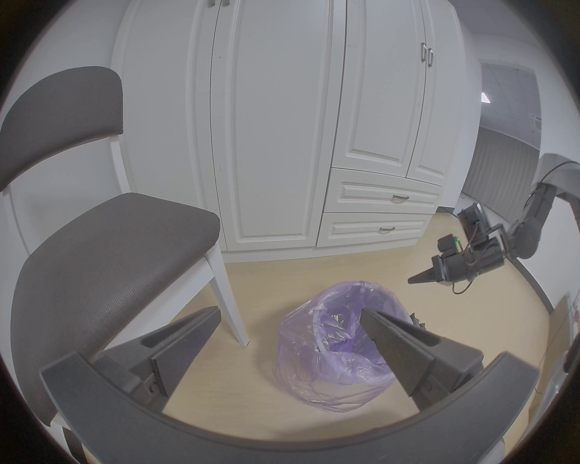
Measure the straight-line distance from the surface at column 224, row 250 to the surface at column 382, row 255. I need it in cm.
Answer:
85.2 cm.
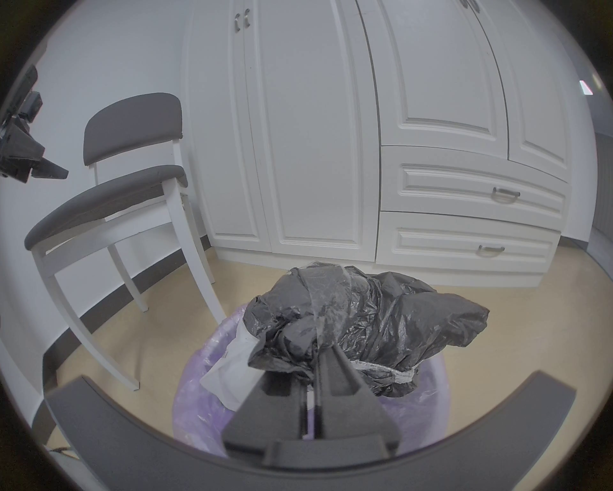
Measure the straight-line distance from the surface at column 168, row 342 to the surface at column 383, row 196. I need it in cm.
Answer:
78.8 cm.
